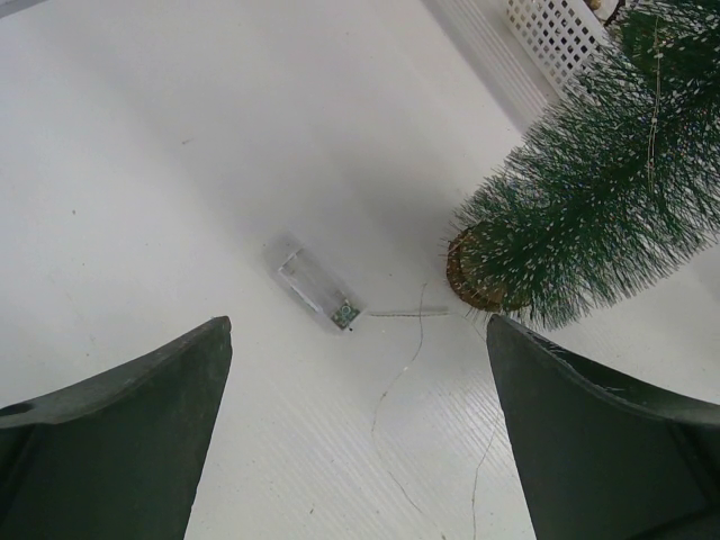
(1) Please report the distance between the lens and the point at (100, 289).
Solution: roughly 33.6 centimeters
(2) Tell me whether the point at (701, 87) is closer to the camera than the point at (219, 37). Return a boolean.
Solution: true
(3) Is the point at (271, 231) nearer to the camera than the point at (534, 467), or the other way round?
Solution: the point at (534, 467)
